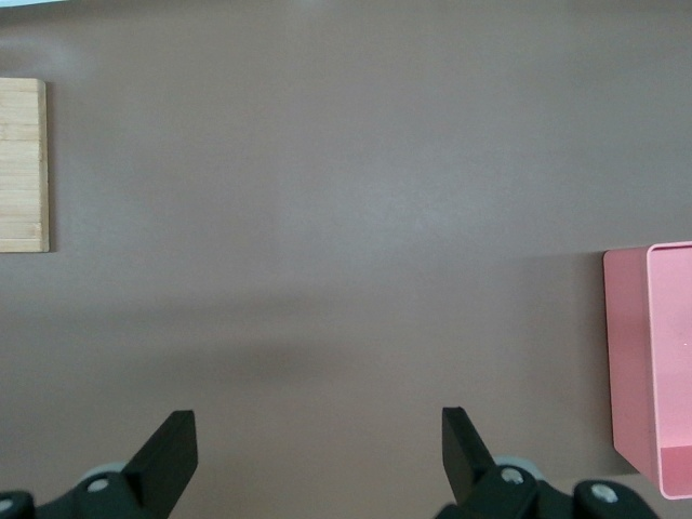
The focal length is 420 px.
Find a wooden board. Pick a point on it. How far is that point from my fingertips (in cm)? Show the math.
Where the fingertips would meet: at (321, 413), depth ≈ 16.4 cm
Wooden board: at (23, 96), depth ≈ 57.1 cm
Forward = object depth − fingertip depth = 57.1 − 16.4 = 40.7 cm
Right of the fingertips ≈ -43.7 cm
Down from the fingertips ≈ -28.6 cm
Distance = √(forward² + right² + down²) = √(40.7² + (-43.7)² + (-28.6)²) = 66.2 cm
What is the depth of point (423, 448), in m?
0.610
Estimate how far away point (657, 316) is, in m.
0.608
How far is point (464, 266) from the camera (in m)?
0.603
